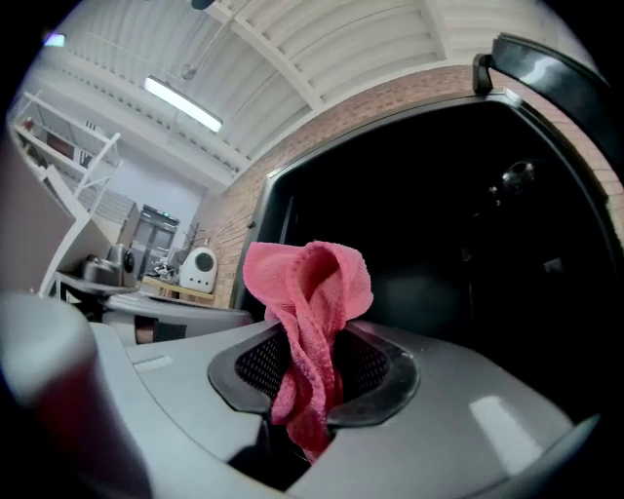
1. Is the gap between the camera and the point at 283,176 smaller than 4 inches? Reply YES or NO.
NO
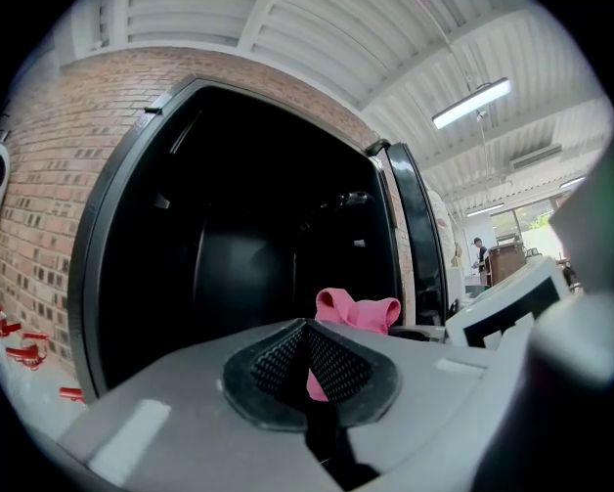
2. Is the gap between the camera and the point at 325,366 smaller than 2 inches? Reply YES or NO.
NO
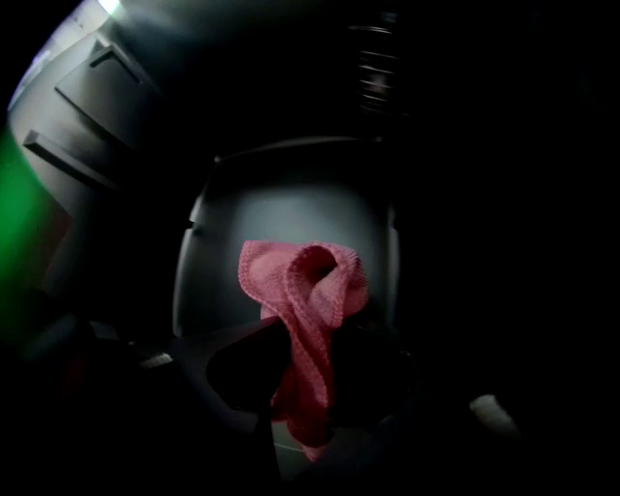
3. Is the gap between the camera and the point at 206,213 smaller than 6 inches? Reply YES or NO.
NO
